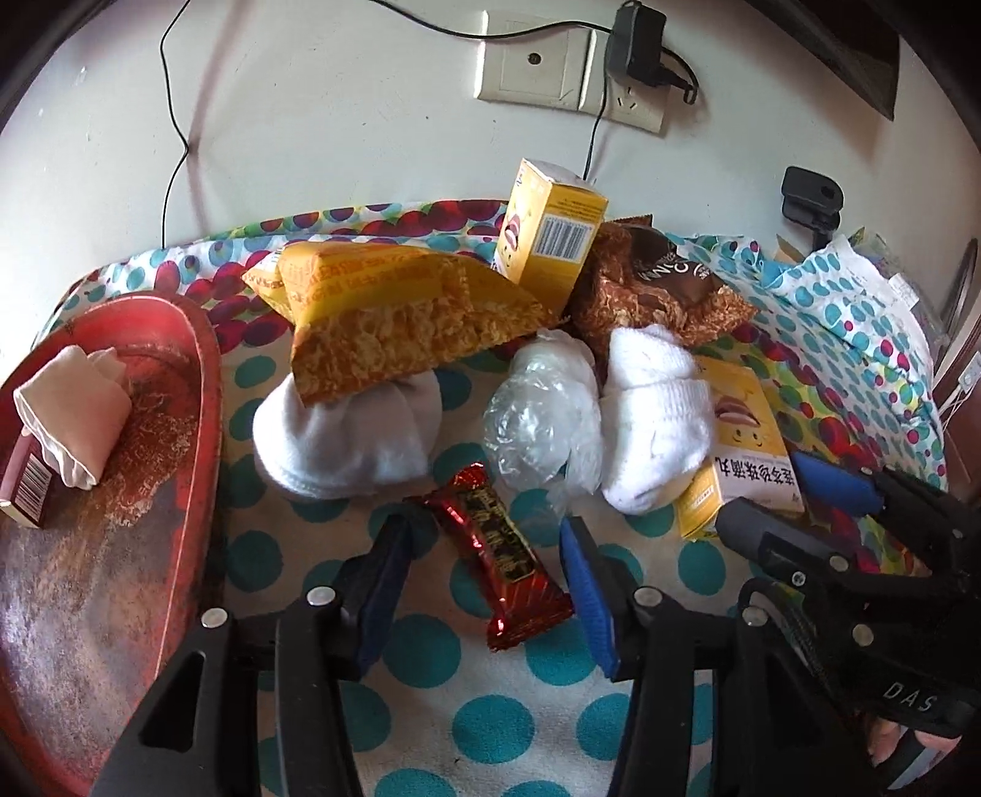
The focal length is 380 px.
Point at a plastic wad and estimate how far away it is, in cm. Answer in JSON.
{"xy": [540, 417], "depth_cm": 11.8}
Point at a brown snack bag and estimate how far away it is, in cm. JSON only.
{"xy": [663, 289], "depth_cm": 17.8}
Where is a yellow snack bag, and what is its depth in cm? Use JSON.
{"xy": [399, 319], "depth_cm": 11.2}
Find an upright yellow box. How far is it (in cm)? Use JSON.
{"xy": [552, 233], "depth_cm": 15.3}
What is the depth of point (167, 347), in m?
0.171
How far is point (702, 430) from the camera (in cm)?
11.5
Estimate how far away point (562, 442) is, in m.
0.119
